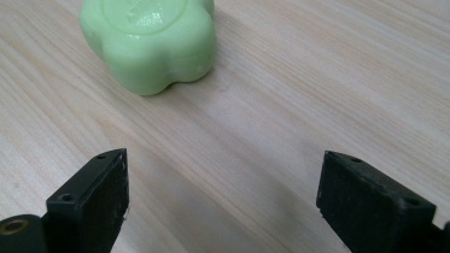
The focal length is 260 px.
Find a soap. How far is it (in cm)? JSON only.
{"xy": [150, 36], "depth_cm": 10.9}
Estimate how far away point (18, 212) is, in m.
0.125
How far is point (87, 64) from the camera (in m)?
0.148
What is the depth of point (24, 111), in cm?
14.2
